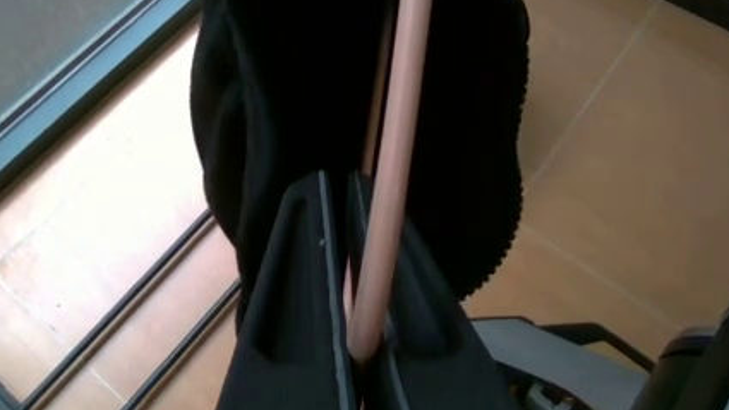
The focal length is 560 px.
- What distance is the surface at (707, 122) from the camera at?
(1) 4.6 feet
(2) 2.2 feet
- 1
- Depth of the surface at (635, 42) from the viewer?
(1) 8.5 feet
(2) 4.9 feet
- 2
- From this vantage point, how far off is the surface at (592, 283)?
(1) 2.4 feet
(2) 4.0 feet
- 2
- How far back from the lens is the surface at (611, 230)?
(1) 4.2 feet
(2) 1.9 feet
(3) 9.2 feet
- 1
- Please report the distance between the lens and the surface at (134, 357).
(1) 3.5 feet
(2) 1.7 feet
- 1
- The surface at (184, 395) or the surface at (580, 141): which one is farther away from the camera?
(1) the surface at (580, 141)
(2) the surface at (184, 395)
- 1
